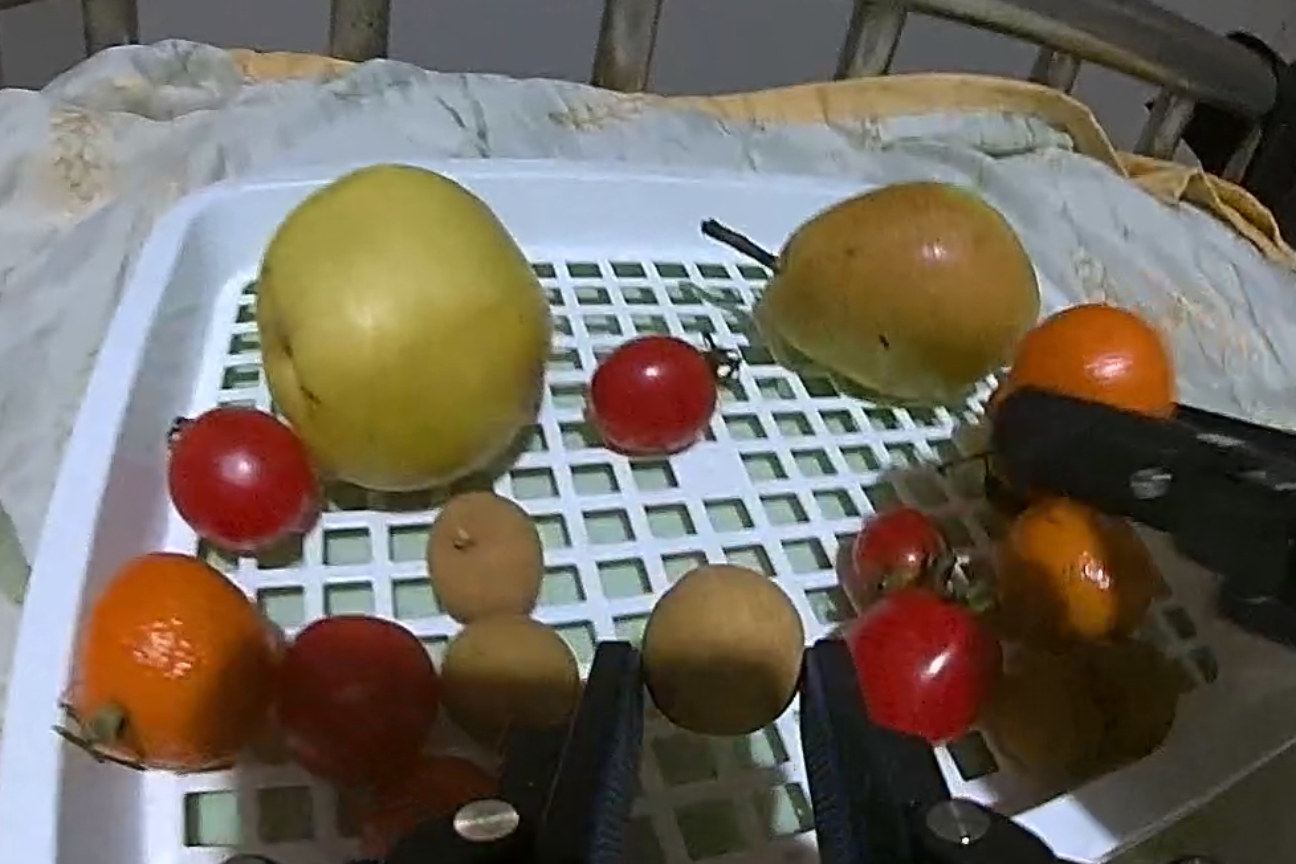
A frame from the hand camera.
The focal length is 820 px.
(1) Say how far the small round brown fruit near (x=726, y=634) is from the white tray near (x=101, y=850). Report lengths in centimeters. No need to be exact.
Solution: 12 cm
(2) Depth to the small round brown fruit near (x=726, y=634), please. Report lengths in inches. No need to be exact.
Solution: 4 in
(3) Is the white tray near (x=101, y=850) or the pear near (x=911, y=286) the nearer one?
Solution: the white tray
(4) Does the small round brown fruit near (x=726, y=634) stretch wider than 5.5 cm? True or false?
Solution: false
